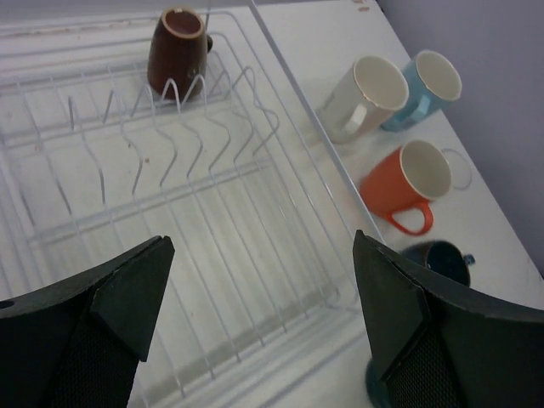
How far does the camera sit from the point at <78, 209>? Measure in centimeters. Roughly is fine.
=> 34 centimeters from the camera.
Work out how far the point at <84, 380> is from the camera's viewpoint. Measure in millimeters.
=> Maybe 90 millimeters.
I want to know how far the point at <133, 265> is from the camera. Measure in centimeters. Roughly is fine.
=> It's about 12 centimeters away.
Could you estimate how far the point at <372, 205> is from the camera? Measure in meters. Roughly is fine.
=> The point at <372, 205> sits about 0.47 meters away.
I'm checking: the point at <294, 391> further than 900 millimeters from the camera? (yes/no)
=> No.
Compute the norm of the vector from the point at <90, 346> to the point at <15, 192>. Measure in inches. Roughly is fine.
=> Straight line: 12 inches.
